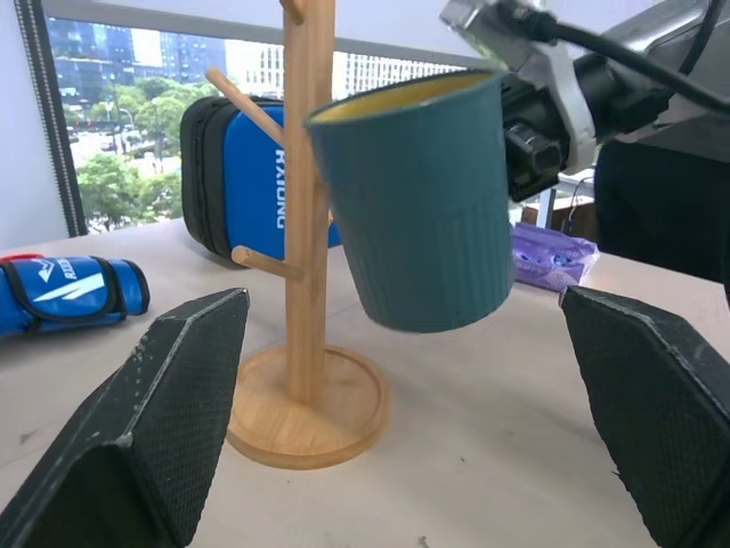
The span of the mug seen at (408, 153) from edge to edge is 7.6 centimeters.
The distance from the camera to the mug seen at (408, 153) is 16.7 centimeters.
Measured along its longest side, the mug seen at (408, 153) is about 12.5 centimeters.
